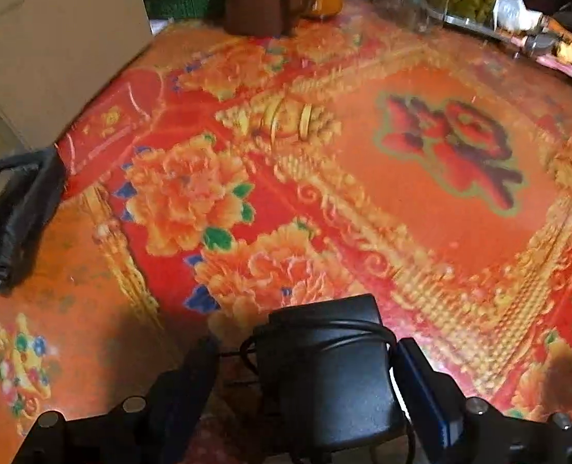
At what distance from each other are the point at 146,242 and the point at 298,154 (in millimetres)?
116

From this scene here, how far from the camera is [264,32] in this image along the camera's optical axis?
306 mm

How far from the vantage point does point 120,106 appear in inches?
10.23

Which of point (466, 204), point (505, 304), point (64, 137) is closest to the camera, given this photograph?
point (505, 304)

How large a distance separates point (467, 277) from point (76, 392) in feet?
0.800

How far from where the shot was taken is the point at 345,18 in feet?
1.122

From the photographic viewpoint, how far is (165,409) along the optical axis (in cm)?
6.7

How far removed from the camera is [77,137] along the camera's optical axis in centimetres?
24.3

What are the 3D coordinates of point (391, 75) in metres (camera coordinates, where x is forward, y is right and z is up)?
(0.270, 0.098, 0.153)

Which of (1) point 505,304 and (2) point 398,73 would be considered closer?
(1) point 505,304

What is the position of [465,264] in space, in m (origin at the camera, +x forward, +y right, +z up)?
(0.172, 0.109, -0.018)

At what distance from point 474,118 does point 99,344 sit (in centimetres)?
33.9

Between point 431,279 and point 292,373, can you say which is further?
point 431,279

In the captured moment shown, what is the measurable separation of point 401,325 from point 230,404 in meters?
0.098

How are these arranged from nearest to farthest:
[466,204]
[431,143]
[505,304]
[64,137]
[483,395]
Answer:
[483,395] → [505,304] → [466,204] → [431,143] → [64,137]

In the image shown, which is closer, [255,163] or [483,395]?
[483,395]

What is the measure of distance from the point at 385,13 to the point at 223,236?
0.390 meters

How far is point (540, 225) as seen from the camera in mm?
185

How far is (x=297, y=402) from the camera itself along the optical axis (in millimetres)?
90

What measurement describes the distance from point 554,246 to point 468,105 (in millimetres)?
154

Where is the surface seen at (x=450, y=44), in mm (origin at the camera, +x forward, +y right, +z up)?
(320, 206, 250)

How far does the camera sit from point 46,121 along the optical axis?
21.6cm

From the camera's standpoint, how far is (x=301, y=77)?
265 millimetres
